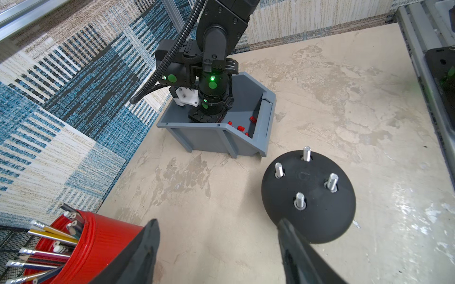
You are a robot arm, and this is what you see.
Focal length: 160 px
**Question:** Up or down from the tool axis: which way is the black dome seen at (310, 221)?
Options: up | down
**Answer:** down

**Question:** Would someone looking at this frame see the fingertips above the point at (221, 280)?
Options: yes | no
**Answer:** yes

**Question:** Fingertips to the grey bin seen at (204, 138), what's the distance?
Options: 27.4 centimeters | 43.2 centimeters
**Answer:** 27.4 centimeters

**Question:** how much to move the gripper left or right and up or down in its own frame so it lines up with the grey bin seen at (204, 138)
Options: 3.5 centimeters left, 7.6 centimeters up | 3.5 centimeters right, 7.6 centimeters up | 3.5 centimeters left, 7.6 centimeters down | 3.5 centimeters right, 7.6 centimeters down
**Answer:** 3.5 centimeters left, 7.6 centimeters down

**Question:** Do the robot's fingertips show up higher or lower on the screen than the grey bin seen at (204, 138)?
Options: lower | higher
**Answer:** lower

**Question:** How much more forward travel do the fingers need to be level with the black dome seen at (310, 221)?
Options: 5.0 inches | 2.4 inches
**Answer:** 2.4 inches

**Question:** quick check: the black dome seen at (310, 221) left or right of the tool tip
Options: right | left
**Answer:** right

